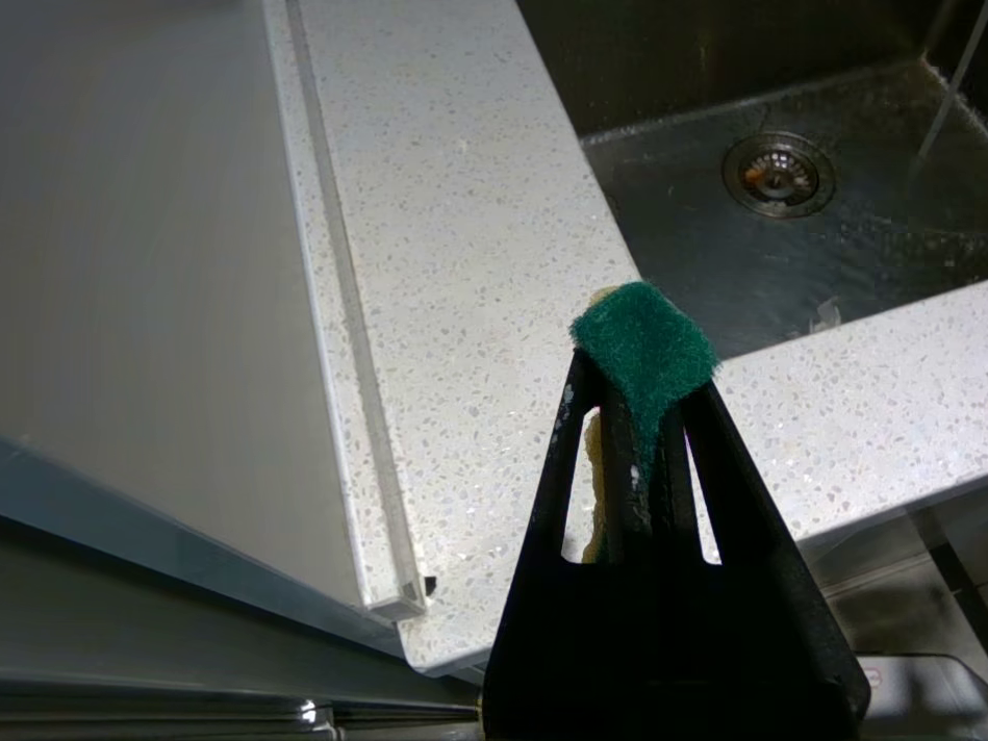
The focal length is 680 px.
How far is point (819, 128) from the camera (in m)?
0.746
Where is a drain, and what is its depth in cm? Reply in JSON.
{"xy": [776, 168], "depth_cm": 72.0}
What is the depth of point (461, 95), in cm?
46.2
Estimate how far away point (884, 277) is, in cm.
65.2
